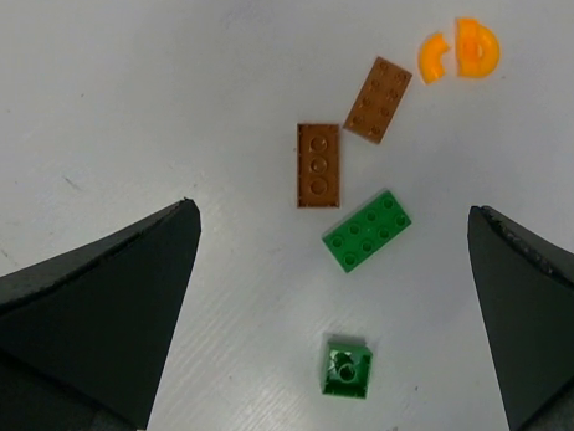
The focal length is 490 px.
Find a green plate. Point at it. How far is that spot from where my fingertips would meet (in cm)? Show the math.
Where the fingertips would meet: at (331, 213), depth ≈ 14.9 cm
Green plate: at (365, 231), depth ≈ 36.9 cm
Ahead = object depth − fingertip depth = 36.9 − 14.9 = 22.0 cm
Right of the fingertips ≈ 1.7 cm
Down from the fingertips ≈ 4.0 cm
Total distance = √(ahead² + right² + down²) = √(22.0² + 1.7² + 4.0²) = 22.4 cm
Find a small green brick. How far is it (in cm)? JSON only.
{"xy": [347, 367], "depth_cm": 34.7}
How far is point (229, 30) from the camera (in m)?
0.377
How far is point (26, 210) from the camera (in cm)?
34.0
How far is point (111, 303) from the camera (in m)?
0.098
